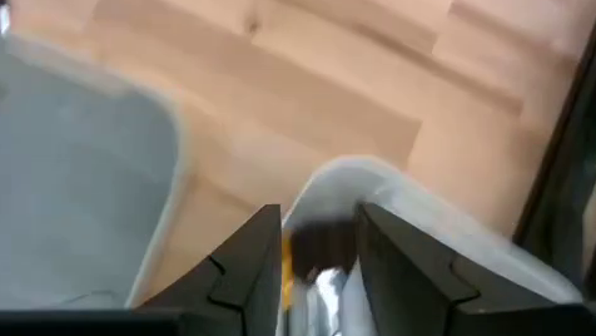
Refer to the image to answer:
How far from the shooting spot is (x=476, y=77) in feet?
0.87

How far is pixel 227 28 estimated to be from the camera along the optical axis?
0.26 metres

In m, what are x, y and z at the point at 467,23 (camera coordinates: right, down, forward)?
(0.112, -0.096, 0.268)

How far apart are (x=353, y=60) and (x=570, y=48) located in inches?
5.83

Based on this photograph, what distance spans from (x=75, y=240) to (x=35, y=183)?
0.136ft

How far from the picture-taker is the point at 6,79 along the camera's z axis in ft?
0.79

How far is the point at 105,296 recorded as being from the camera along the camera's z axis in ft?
0.78

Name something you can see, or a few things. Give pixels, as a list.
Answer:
- white tray (430,228)

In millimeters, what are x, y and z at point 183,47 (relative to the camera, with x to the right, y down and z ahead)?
(-72, -76, 253)

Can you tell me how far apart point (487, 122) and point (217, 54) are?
17.9 centimetres

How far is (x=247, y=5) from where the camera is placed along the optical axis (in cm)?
25.7

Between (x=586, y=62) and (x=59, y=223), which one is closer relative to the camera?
(x=59, y=223)

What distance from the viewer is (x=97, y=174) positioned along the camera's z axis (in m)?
0.24

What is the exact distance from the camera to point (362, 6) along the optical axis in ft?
0.86

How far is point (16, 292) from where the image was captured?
0.23 meters

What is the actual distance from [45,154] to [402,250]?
236 millimetres
